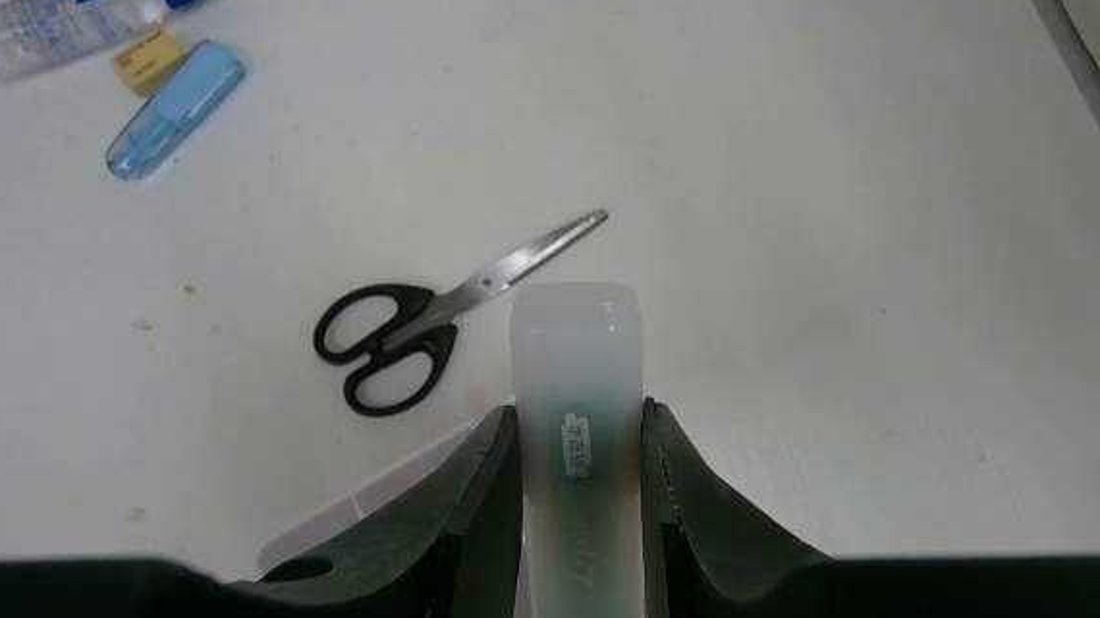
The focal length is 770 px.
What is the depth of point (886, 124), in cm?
41.4
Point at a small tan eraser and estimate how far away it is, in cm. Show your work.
Position in the image: (155, 55)
Opposite edges: (125, 83), (173, 35)
Apparent size = √((173 - 125)² + (83 - 35)²) = 68 px
Actual size ≈ 3.4 cm
Depth = focal length × actual size / apparent size = 770 × 3.4 / 68 = 38.5 cm
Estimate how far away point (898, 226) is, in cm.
40.0
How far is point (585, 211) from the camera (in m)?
0.394
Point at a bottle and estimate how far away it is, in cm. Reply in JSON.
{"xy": [53, 26], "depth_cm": 37.5}
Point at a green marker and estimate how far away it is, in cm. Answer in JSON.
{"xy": [576, 335], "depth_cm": 13.3}
